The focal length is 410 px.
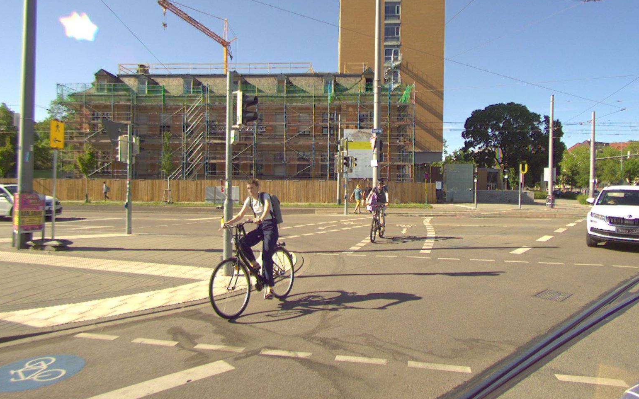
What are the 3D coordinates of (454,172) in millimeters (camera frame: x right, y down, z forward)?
(14878, -2866, 45893)

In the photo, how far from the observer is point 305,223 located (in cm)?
1707

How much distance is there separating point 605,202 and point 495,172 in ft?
234

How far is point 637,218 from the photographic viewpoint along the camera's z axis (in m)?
10.2

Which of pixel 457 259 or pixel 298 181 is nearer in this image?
pixel 457 259

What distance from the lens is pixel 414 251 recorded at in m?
10.2

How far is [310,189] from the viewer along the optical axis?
38559 mm

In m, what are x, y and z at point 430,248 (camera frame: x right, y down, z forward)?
(2.79, 1.19, 10.50)

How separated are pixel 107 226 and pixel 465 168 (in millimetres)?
38666

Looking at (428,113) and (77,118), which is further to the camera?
(428,113)

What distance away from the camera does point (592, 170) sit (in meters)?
56.8

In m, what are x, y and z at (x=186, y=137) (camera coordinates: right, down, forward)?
(-14.71, -6.55, 44.87)

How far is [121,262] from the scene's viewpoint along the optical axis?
8028 mm

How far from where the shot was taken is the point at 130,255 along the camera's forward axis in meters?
8.81

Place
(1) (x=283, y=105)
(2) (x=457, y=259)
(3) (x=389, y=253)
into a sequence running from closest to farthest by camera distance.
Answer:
(2) (x=457, y=259) → (3) (x=389, y=253) → (1) (x=283, y=105)

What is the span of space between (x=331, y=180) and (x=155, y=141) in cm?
2010

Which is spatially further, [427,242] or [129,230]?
[129,230]

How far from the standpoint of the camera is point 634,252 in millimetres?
10155

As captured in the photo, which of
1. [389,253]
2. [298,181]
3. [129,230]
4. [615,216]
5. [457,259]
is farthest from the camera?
[298,181]

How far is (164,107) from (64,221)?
2981 cm

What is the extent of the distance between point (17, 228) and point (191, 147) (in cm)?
3680

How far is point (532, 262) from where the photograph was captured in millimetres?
8762

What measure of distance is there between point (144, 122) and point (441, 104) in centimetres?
4840
